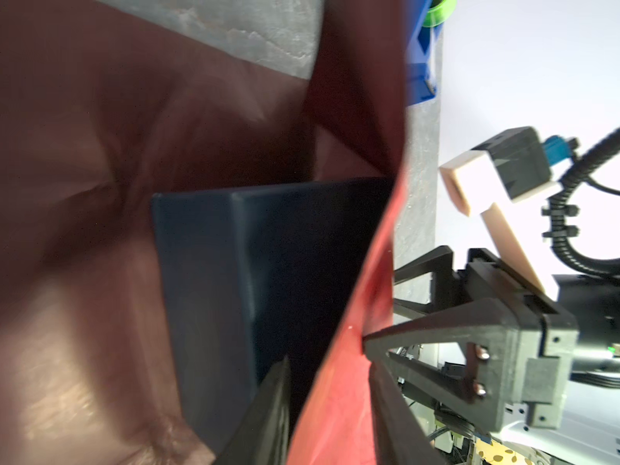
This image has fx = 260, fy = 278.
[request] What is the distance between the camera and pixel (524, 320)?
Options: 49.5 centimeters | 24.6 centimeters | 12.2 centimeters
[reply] 12.2 centimeters
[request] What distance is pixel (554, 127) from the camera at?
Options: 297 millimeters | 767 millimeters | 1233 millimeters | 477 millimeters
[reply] 477 millimeters
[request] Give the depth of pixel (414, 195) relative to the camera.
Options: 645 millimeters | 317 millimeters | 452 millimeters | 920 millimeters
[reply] 452 millimeters
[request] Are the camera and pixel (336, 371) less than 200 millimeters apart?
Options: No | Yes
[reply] Yes
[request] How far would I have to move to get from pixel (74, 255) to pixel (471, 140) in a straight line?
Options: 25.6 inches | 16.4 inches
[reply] 25.6 inches
